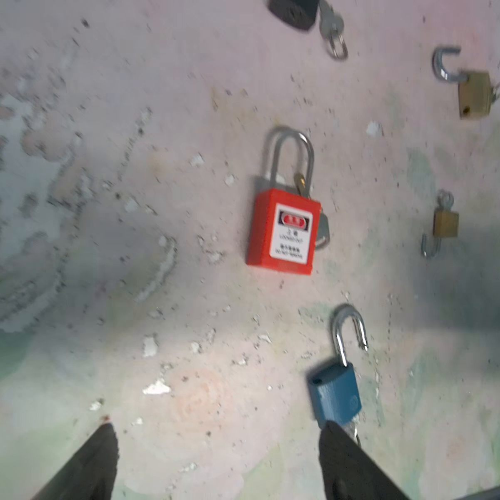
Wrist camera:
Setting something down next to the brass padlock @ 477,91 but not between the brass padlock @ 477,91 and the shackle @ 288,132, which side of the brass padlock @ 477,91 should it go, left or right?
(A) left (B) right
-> B
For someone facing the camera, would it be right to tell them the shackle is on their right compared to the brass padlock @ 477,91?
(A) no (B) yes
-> B
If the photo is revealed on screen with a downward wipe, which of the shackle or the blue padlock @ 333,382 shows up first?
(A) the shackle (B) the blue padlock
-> A
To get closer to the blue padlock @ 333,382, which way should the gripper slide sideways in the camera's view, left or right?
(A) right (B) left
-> A
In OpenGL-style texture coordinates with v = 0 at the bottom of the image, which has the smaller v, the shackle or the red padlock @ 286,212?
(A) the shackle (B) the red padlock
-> B
